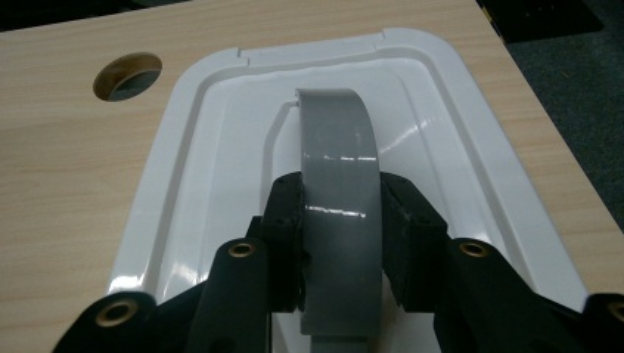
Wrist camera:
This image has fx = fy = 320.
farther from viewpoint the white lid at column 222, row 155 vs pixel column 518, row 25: pixel column 518, row 25
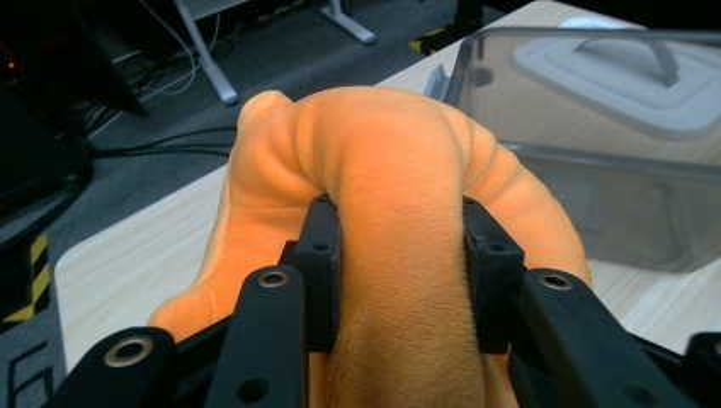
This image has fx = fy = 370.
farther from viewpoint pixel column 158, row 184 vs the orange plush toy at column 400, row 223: pixel column 158, row 184
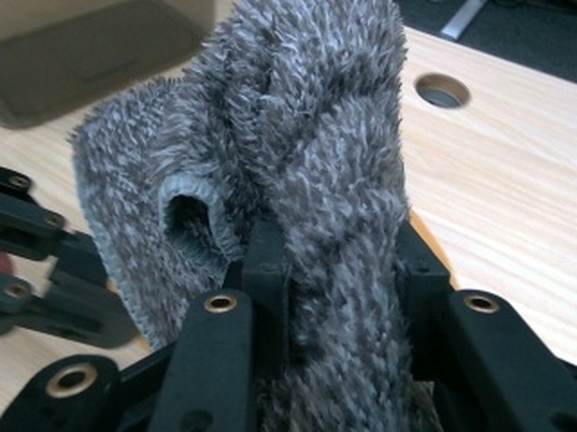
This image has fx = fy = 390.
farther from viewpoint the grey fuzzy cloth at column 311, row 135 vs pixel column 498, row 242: pixel column 498, row 242
